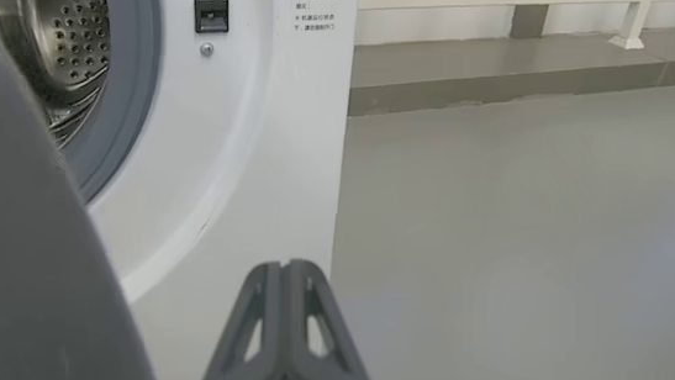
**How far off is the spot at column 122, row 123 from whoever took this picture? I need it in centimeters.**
37.1

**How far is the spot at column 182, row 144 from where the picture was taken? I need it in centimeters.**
39.9

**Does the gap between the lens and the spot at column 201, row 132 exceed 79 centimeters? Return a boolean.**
false

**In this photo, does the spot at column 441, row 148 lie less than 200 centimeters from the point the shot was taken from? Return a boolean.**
true

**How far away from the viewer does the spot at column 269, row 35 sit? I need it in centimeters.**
36.6

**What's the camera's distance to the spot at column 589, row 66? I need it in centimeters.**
144.1

